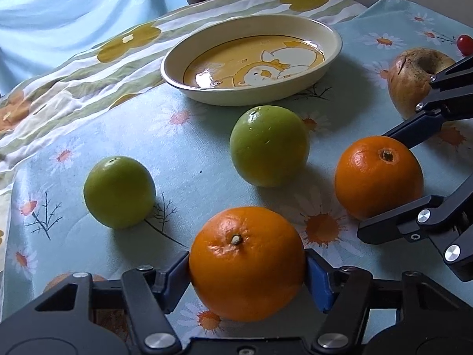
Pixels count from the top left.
Moving the blue daisy cloth at (178, 136) over to the cream plate at (254, 60) requires a horizontal shift in the frame to the right.
For the blue daisy cloth at (178, 136) versus the orange at (247, 262) in the camera frame, the vertical direction is up.
As the camera sees it, getting the cream plate at (254, 60) to the orange at (247, 262) takes a move of 9 millimetres left, 183 millimetres down and 200 millimetres back.
